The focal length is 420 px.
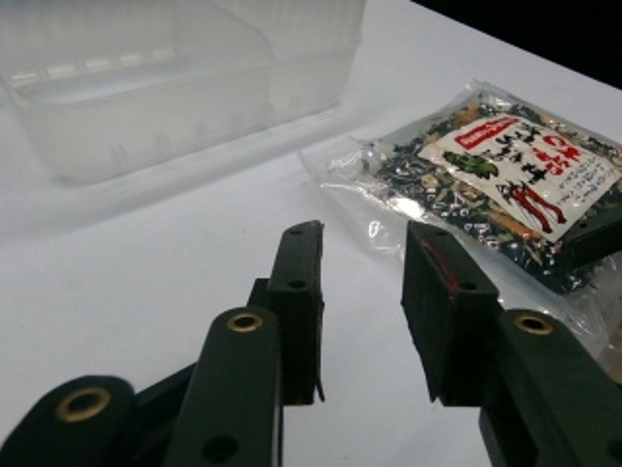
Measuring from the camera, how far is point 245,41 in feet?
0.865

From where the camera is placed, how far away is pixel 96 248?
0.202m

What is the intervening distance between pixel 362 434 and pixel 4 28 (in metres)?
0.317

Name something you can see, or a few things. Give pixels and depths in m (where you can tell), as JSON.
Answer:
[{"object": "bag", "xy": [504, 179]}, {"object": "tub", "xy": [164, 88], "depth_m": 0.219}]

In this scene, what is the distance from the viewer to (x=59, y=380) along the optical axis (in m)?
0.157

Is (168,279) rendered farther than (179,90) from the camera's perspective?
No

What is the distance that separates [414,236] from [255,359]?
0.049m

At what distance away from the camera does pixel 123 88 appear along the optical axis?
0.305 m

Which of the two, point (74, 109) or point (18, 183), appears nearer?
point (74, 109)

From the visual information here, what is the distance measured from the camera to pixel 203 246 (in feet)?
0.694

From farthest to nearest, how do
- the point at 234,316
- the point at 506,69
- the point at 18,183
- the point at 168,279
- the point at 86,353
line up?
the point at 506,69, the point at 18,183, the point at 168,279, the point at 86,353, the point at 234,316

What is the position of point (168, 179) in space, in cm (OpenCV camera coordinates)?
(-8.2, -3.1, 24.3)

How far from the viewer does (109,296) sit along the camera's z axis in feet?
0.605

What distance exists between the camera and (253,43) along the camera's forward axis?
25.8 centimetres

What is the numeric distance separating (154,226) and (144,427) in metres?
0.168

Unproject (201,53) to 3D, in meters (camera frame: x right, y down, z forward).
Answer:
(-0.082, -0.134, 0.314)

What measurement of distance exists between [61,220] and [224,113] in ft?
0.356

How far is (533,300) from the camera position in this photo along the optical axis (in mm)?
210
